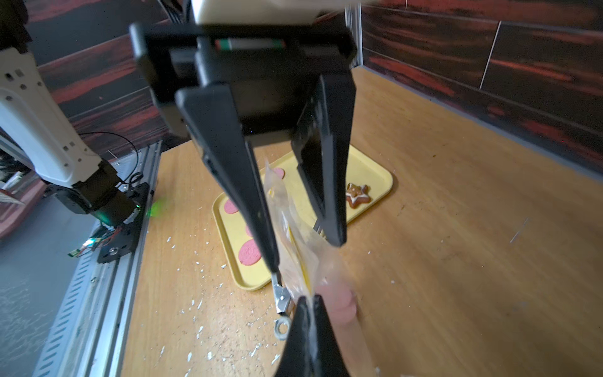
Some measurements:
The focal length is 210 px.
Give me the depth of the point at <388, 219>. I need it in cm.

About 33.3 cm.

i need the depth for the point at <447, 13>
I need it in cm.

41.6 cm or so.

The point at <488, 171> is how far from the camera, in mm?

About 345 mm from the camera.

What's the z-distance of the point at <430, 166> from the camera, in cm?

Close to 38.1 cm.

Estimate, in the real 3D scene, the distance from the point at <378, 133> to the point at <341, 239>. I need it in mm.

About 401 mm.

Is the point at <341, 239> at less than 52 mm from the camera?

nope

